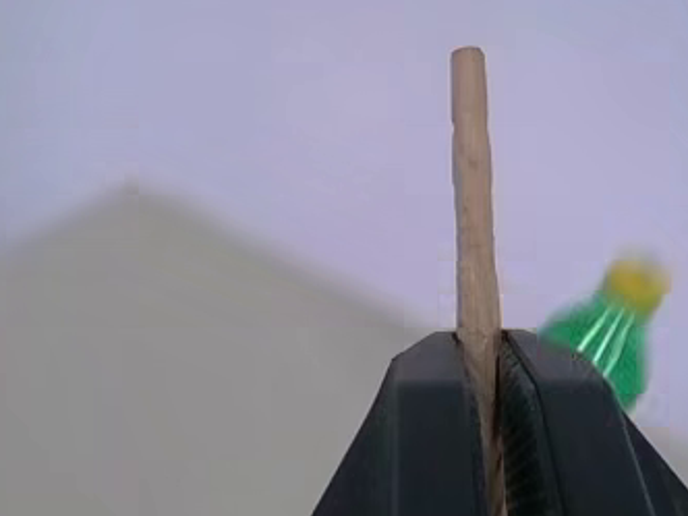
Question: please estimate depth for point (x=403, y=448)
Answer: 6.8 centimeters

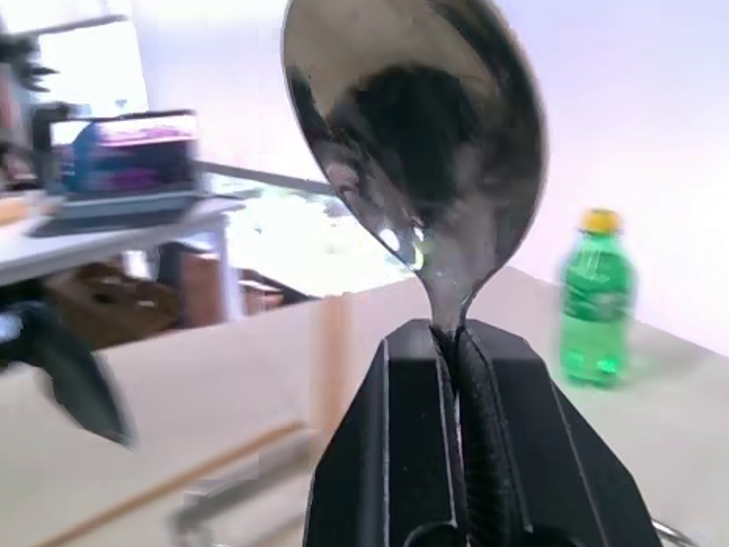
Question: please estimate depth for point (x=500, y=364)
Answer: 8.0 centimeters

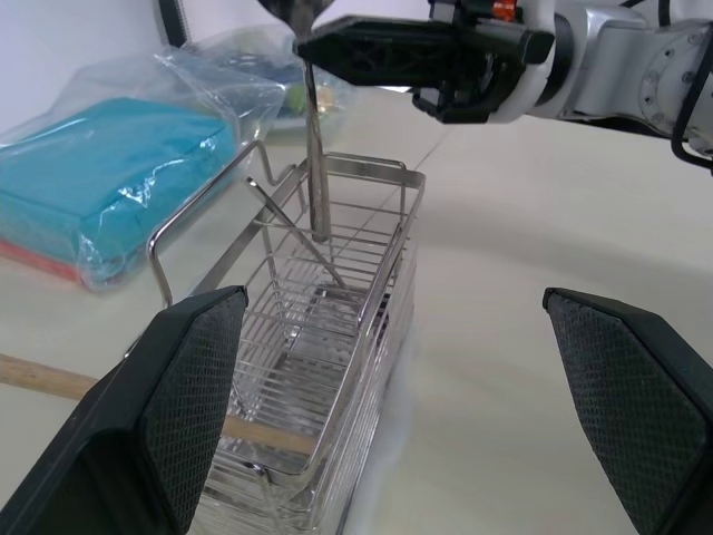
Question: please estimate depth for point (x=613, y=317)
Answer: 7.5 centimeters

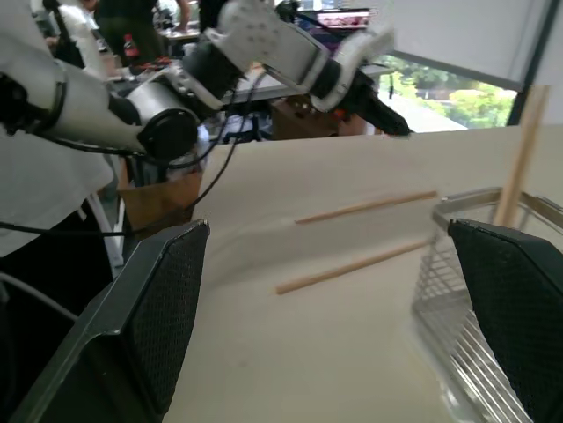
Question: please estimate depth for point (x=299, y=52)
Answer: 36.5 centimeters

